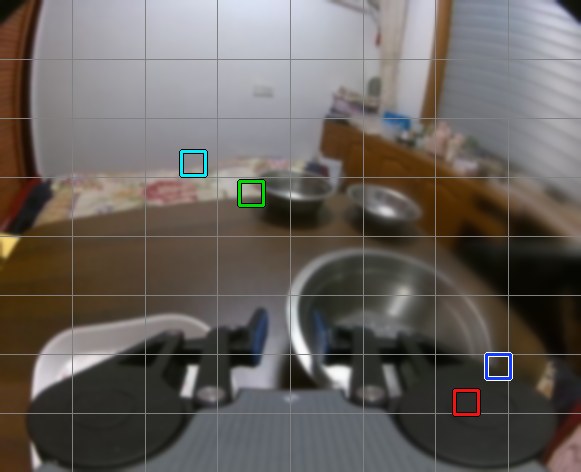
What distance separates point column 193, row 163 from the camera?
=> 80.3 inches
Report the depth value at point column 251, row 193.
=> 45.9 inches
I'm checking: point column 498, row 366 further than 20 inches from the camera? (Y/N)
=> N
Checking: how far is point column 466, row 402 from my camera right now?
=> 1.9 inches
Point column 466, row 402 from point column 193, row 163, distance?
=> 90.8 inches
